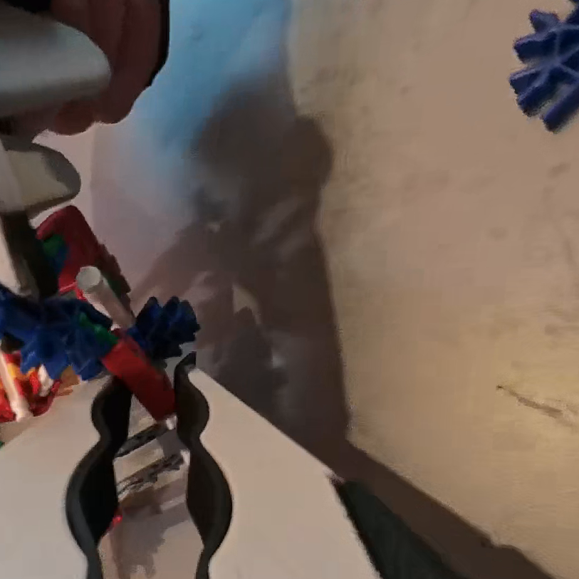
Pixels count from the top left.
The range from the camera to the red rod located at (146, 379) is 12.4 centimeters.
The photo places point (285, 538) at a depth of 7.9 centimeters.
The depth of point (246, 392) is 18.2 centimeters.
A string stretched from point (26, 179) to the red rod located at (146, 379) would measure 6.9 centimeters.
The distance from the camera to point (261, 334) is 18.6 centimeters.
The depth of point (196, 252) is 21.4 centimeters.
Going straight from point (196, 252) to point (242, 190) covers 2.6 centimeters.
